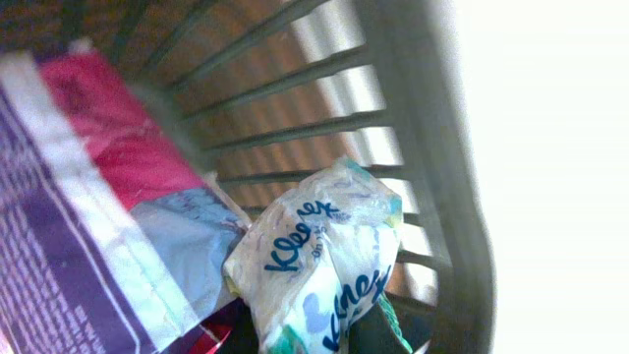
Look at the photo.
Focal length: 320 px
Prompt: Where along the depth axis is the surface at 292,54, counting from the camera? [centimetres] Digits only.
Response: 18.9

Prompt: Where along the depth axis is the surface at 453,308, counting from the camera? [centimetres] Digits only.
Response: 20.5

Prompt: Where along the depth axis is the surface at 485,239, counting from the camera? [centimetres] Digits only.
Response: 19.3

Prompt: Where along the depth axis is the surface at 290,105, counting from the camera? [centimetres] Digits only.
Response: 21.2

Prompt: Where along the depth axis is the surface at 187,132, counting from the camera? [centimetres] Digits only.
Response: 30.7

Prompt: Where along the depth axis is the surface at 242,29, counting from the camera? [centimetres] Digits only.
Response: 19.7

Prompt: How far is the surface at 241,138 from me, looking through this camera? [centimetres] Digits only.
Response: 26.4

